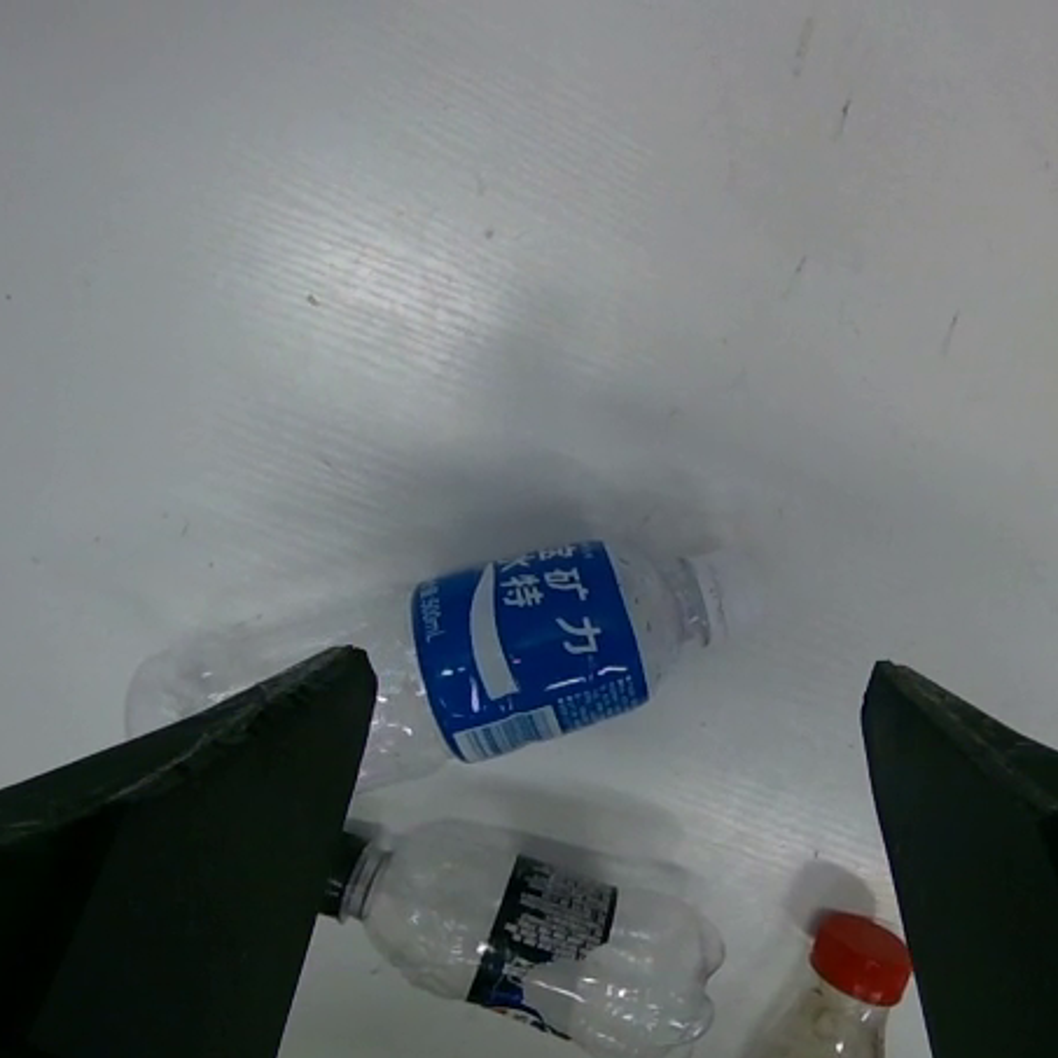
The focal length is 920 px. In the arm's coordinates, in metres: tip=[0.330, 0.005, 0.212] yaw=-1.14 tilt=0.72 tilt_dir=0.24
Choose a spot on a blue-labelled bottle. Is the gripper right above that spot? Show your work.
Blue-labelled bottle: pixel (503, 655)
Spot straight below the gripper: (551, 519)
Gap right in the picture ≈ -0.019 m
Gap up in the picture ≈ -0.036 m
Picture right, in the arm's axes = (cos(yaw), sin(yaw)) = (cos(-1.14), sin(-1.14)) = (0.418, -0.909)
Picture up, in the arm's axes = (-sin(yaw), cos(yaw)) = (0.909, 0.418)
Move = gap right × picture right + gap up × picture up = -0.019 × (0.418, -0.909) + (-0.036) × (0.909, 0.418) = (-0.041, 0.002) m
New position = tip + move = (0.330, 0.005) + (-0.041, 0.002) = (0.289, 0.007) m
Distance to move = √((-0.041)² + 0.002²) = 0.041 m
Lined up (within 0.02 m)? 0.041 ≥ 0.02, so no
